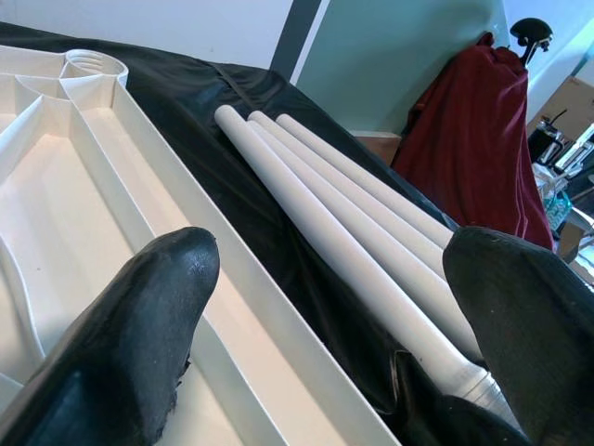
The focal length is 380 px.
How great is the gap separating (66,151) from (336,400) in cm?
23.8

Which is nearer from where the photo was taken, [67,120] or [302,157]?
[67,120]

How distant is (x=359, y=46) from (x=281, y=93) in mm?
368

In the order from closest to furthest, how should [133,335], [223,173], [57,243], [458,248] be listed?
1. [133,335]
2. [458,248]
3. [57,243]
4. [223,173]

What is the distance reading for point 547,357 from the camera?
0.065m

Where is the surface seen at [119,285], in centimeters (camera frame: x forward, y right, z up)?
(6.7, -3.3, -1.2)

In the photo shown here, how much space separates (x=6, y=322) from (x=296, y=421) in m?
0.136

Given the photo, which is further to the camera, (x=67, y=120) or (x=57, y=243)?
(x=67, y=120)

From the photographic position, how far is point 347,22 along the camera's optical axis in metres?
0.804

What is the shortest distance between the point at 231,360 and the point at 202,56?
57.6 centimetres

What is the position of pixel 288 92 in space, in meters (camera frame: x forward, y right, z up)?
(0.622, -0.019, 0.214)

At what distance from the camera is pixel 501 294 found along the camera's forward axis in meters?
0.077

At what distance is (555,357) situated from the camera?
0.063 m

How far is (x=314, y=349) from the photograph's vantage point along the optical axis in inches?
7.80

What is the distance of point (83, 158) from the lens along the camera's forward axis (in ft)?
0.845

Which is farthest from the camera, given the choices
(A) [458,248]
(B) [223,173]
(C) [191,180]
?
(B) [223,173]

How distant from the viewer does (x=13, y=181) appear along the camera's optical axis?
222 mm

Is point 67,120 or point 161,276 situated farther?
point 67,120

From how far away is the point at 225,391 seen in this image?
16.9 centimetres

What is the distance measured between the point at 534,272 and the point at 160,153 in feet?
0.878

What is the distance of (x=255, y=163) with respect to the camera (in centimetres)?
35.5

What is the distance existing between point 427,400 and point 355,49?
2.678 ft

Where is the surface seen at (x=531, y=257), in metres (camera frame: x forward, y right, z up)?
(0.073, 0.046, -0.007)
